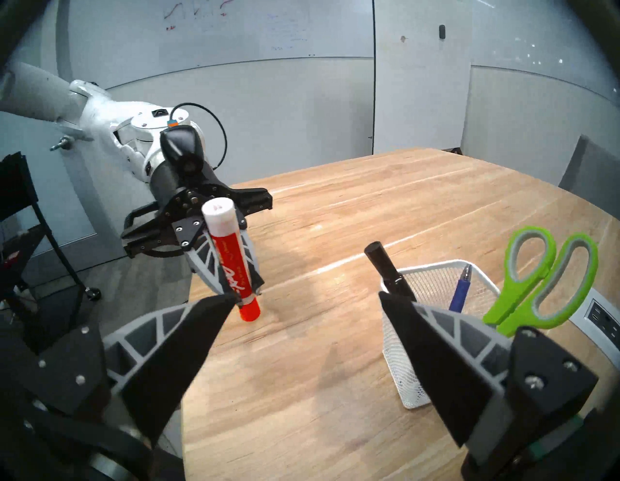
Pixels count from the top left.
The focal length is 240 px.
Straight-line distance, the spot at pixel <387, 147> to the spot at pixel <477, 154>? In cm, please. 112.9 centimetres
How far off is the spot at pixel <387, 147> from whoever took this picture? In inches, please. 83.6 inches
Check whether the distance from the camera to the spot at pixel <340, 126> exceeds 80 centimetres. Yes
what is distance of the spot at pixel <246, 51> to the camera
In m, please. 1.522 metres
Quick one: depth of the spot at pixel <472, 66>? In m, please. 2.043 metres
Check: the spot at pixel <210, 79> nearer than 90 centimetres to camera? No
